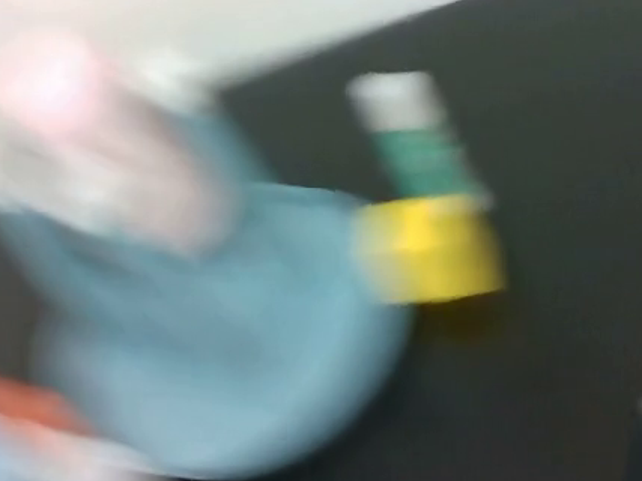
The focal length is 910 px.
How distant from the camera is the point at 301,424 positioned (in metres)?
0.392

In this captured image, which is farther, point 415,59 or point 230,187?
point 415,59

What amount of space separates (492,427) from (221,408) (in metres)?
0.124

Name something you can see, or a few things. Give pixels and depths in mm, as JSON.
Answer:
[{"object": "stand", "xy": [232, 337], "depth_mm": 396}]

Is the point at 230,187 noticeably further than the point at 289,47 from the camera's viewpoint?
No

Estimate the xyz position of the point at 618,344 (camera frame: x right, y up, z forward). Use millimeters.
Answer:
(117, -41, 359)

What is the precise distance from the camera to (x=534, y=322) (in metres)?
0.383

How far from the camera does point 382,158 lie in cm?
49.9

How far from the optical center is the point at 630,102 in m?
0.451

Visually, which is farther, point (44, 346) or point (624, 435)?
point (44, 346)

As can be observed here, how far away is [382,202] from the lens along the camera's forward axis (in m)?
0.474

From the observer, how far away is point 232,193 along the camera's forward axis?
0.397 m

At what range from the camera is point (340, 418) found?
1.271 feet

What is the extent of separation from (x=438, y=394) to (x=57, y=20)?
40.2 cm

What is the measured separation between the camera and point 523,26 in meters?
0.533

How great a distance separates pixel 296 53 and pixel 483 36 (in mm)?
136

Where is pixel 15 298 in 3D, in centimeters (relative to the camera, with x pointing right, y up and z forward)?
(-18.5, -3.5, 55.6)

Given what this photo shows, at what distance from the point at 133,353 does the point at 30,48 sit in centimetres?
29.9
